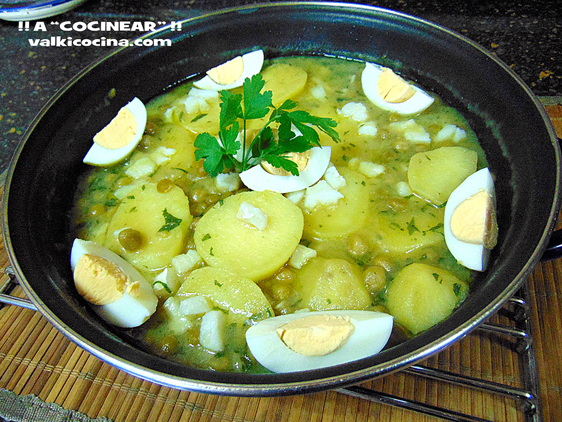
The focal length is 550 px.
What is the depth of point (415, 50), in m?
0.307
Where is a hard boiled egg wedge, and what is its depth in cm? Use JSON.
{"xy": [317, 339], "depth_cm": 20.1}
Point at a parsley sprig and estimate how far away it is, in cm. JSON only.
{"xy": [264, 135], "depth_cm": 25.9}
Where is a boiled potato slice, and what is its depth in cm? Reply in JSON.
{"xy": [248, 238], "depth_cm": 23.9}
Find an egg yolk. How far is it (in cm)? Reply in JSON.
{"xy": [316, 334], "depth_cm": 20.1}
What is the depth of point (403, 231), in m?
0.247
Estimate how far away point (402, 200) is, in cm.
25.7
